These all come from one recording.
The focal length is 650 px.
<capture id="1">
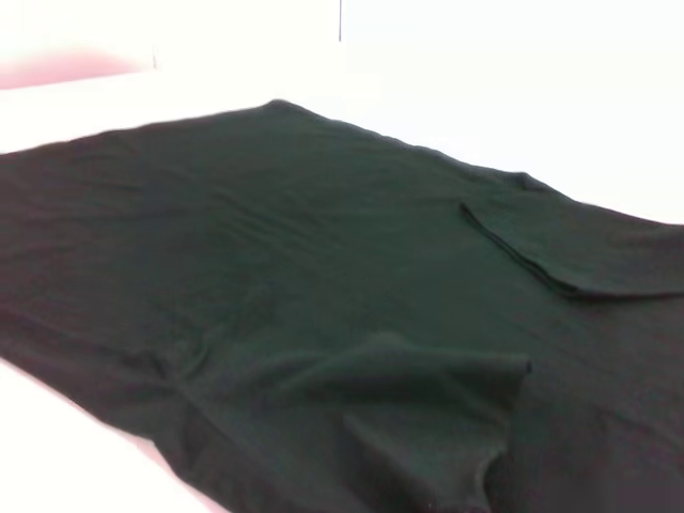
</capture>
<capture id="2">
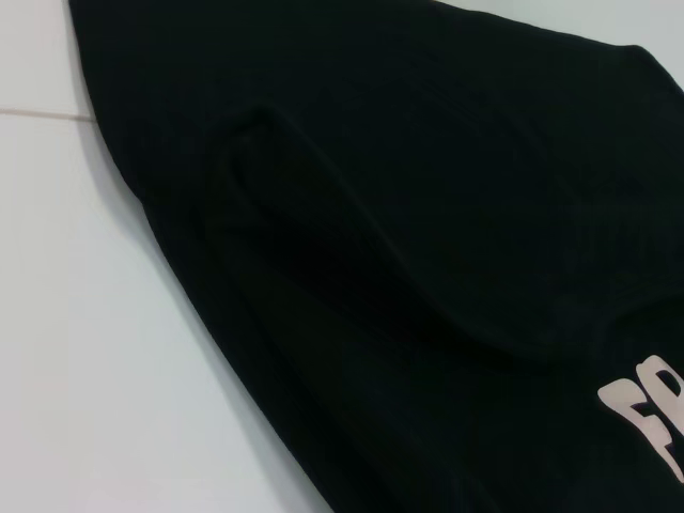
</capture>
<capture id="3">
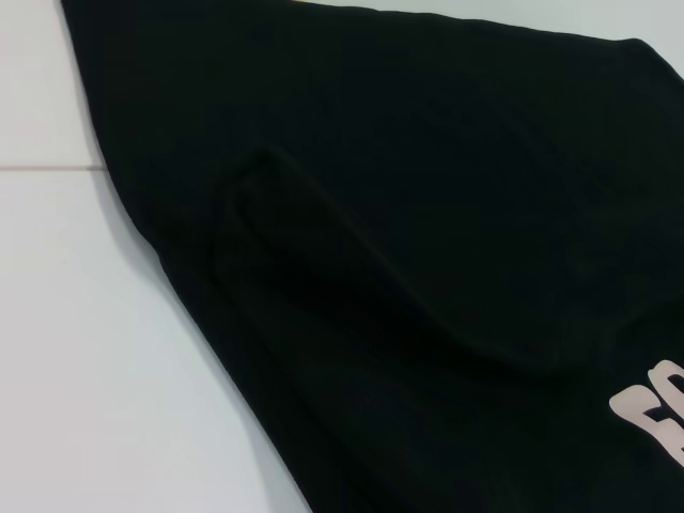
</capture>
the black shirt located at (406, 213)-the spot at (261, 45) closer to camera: The black shirt located at (406, 213)
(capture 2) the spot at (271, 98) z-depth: 35cm
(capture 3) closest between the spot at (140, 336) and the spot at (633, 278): The spot at (140, 336)
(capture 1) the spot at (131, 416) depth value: 32cm
